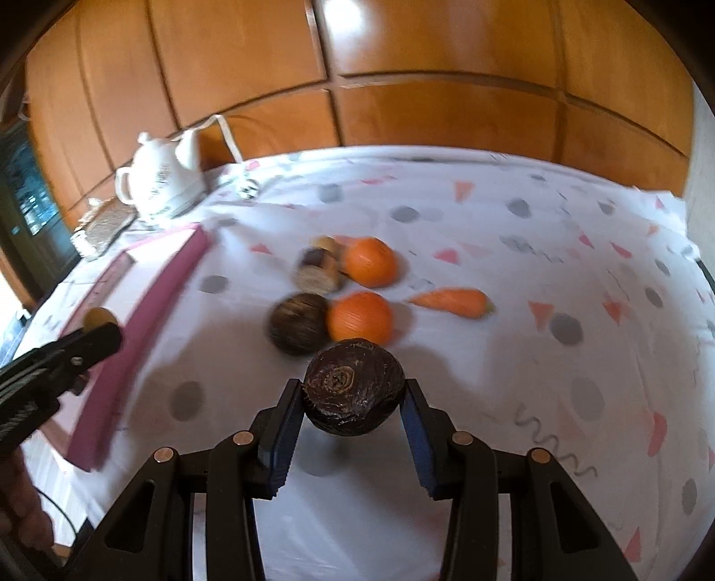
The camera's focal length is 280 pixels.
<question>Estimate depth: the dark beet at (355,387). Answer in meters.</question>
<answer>Estimated at 0.104 meters.</answer>
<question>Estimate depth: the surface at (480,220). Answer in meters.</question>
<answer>Estimated at 0.257 meters.</answer>
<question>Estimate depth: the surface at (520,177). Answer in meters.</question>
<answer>Estimated at 0.314 meters.</answer>
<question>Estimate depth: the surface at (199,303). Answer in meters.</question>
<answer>Estimated at 0.222 meters.</answer>
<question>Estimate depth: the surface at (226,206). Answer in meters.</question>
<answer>Estimated at 0.338 meters.</answer>
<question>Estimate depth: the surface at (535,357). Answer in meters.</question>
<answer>Estimated at 0.146 meters.</answer>
